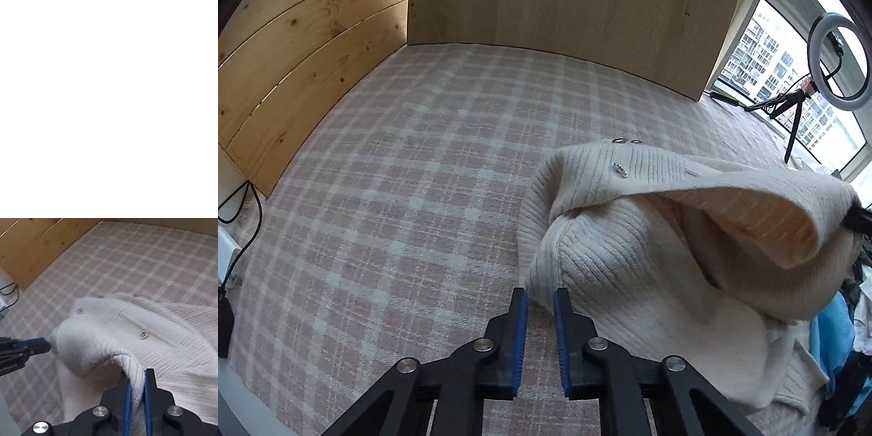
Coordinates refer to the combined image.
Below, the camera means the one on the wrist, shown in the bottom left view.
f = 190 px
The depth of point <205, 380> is 17 centimeters.
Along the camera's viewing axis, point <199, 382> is 17 centimeters out.
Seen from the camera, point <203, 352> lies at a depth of 20 centimeters.
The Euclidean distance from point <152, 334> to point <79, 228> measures 49 centimeters.
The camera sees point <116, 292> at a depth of 38 centimeters.
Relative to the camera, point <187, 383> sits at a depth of 18 centimeters.
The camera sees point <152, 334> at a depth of 23 centimeters.
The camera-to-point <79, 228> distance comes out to 57 centimeters.
